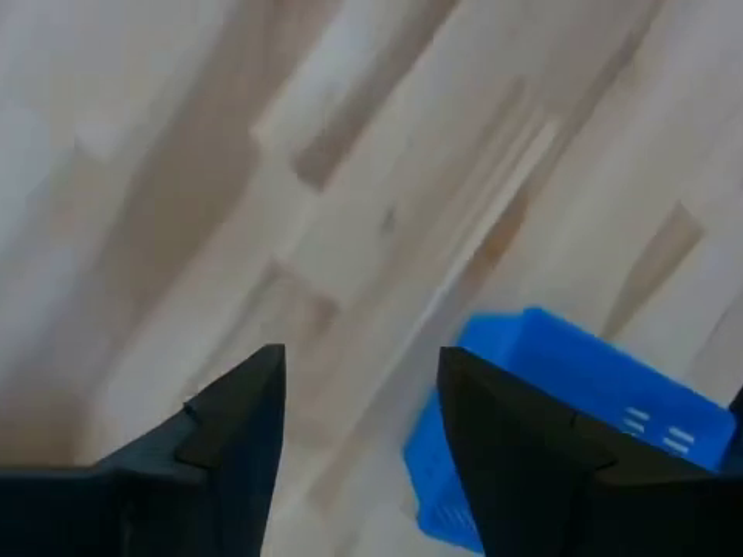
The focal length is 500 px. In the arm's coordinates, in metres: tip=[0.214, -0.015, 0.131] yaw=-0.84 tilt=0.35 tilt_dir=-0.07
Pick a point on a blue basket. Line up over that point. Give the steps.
Blue basket: at (688, 427)
Spot straight below the gripper: (271, 290)
Offset right in the picture: about 0.225 m
Offset up in the picture: about -0.080 m
Picture right, in the arm's axes = (cos(yaw), sin(yaw)) = (cos(-0.84), sin(-0.84)) = (0.667, -0.745)
Picture up, in the arm's axes = (-sin(yaw), cos(yaw)) = (0.745, 0.667)
Move = offset right * picture right + offset up * picture up = 0.225 * (0.667, -0.745) + (-0.080) * (0.745, 0.667) = (0.090, -0.221) m
Target = tip + move = (0.214, -0.015) + (0.090, -0.221) = (0.304, -0.236) m
Distance to move = sqrt(0.090^2 + (-0.221)^2) = 0.239 m
Lined up already (within 0.02 m)? 0.239 >= 0.02, so no
